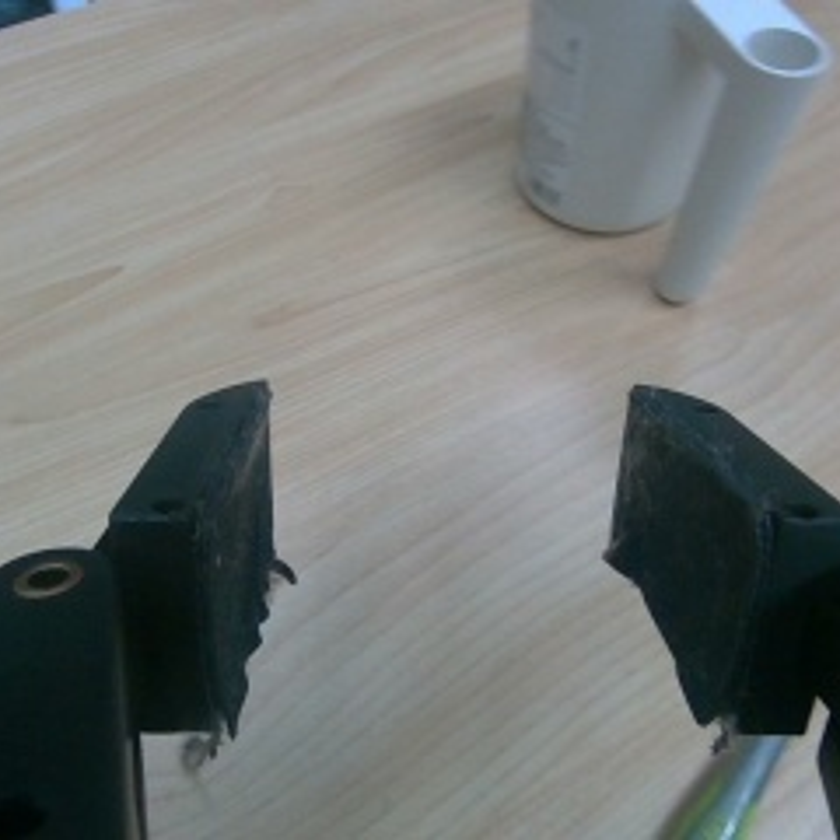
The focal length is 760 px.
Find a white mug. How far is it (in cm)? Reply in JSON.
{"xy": [670, 78], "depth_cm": 23.5}
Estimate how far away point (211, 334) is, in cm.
27.9
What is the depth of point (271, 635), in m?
0.219
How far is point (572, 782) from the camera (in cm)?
19.6
